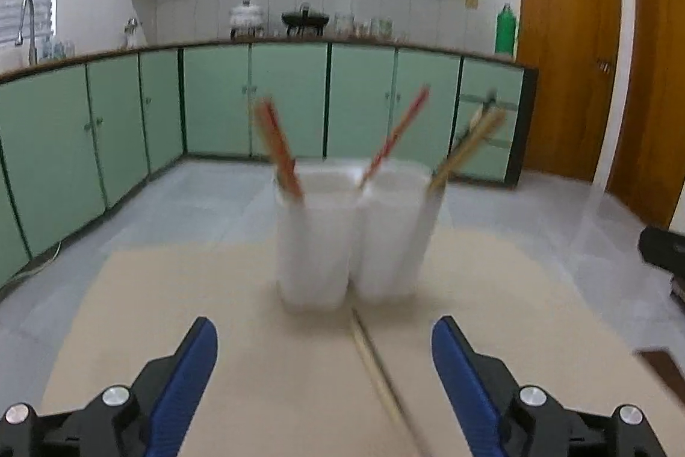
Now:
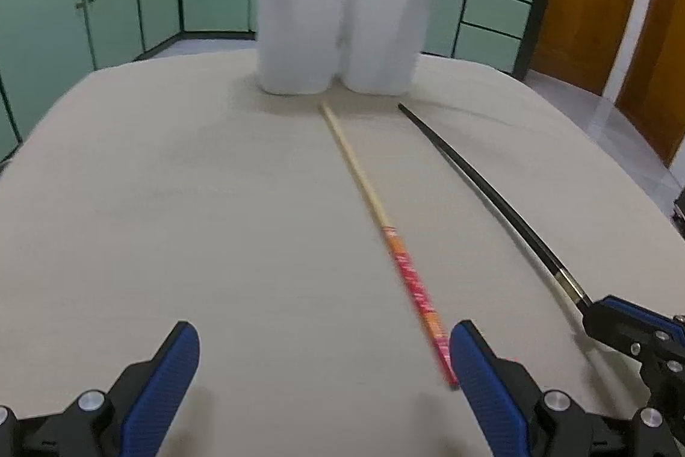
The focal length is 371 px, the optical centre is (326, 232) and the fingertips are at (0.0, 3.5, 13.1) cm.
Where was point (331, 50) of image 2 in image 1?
[346, 270]
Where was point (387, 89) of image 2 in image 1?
[398, 291]
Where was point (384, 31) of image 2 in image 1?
[394, 251]
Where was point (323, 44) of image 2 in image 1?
[339, 269]
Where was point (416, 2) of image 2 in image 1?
[419, 226]
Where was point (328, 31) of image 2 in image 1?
[343, 258]
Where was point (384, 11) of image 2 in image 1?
[393, 235]
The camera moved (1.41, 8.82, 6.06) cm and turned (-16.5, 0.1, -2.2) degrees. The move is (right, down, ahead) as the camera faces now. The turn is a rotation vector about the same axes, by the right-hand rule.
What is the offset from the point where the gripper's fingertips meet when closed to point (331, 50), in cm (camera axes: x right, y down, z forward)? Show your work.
Same point in image 1: (346, 270)
Lens distortion: too large to triangulate
Depth ~ 28.1 cm
Right of the camera ~ 0.4 cm
Down from the camera ~ -15.0 cm
Offset = (right, down, depth) - fingertips = (0.4, -15.0, 28.1) - (0.0, 3.5, 13.1) = (0.4, -18.5, 15.0) cm
Would the fingertips close on that exact spot? no
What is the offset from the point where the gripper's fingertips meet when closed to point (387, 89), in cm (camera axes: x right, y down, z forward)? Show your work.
Same point in image 1: (398, 291)
Lens distortion: too large to triangulate
Depth ~ 31.3 cm
Right of the camera ~ 5.5 cm
Down from the camera ~ -12.8 cm
Offset = (right, down, depth) - fingertips = (5.5, -12.8, 31.3) - (0.0, 3.5, 13.1) = (5.5, -16.3, 18.2) cm
Would the fingertips close on that exact spot? no
